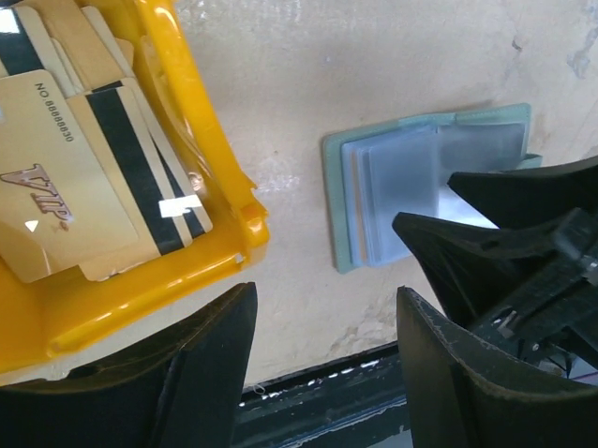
<question>Would the tan credit card seen at [26, 183] remain out ahead of the end effector after it moves 64 millimetres forward? Return JSON.</question>
<answer>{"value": false}</answer>
<question>sideways move needed to align with the tan credit card seen at [26, 183] in mm? Return JSON. Positive means right.</question>
<answer>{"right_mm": -131}</answer>
